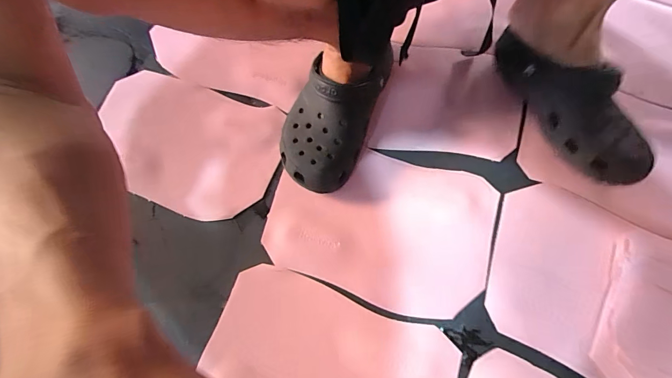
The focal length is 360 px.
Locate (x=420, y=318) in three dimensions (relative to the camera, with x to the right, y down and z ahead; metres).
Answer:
(0.093, 0.144, 0.395)

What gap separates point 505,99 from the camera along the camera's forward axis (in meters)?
0.485

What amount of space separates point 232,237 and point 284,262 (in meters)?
0.075

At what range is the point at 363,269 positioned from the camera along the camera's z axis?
0.412m

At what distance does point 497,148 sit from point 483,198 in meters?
0.072

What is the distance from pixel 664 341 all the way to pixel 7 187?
21.58 inches

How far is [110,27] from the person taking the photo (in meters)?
0.537

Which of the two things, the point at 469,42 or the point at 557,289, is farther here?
the point at 469,42

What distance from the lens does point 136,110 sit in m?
0.467

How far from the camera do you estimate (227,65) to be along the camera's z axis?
0.518 meters

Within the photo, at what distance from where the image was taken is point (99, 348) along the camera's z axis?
116 mm

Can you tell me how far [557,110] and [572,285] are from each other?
199mm

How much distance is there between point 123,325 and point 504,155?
443 millimetres

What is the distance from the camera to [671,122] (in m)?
0.469

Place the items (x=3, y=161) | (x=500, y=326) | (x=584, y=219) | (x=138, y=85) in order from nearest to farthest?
(x=3, y=161) < (x=500, y=326) < (x=584, y=219) < (x=138, y=85)

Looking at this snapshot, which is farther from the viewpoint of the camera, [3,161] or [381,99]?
[381,99]

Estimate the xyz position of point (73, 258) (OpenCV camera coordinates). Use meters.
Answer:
(-0.110, 0.029, 0.149)

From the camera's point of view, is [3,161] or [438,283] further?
[438,283]

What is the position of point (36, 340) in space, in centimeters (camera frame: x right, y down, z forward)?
(-10.7, 5.4, 12.7)

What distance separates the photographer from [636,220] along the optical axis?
42.5cm

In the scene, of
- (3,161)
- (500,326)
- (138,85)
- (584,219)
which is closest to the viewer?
(3,161)

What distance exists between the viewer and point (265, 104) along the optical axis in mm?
509

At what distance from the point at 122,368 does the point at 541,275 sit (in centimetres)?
41.8
